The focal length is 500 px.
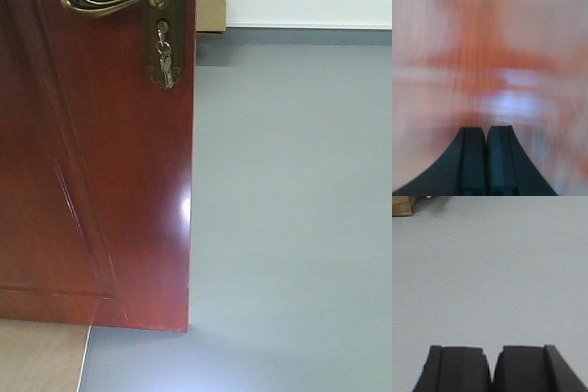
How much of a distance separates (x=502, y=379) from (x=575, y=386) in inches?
0.64

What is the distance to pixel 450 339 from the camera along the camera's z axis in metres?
1.362

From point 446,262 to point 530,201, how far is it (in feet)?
1.593

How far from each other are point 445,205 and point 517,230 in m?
0.329

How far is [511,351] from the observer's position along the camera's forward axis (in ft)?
0.439

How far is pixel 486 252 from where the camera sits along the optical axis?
169.2cm

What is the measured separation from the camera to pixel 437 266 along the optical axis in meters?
1.642

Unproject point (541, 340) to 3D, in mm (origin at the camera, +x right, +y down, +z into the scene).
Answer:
(137, 123, 1347)

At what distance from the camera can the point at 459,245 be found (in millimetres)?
1730

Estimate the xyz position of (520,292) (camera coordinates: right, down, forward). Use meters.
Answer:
(0.093, -0.003, 1.535)

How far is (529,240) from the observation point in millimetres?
1741

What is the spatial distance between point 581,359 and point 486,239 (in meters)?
0.610

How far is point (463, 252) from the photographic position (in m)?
1.695

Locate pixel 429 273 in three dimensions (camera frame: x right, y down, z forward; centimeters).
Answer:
(-19.5, -6.5, 161.6)

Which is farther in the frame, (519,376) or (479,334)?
(479,334)

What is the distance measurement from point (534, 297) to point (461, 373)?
1414 millimetres

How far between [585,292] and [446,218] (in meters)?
0.628

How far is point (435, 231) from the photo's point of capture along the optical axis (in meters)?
1.797

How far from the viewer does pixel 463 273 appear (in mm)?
1612
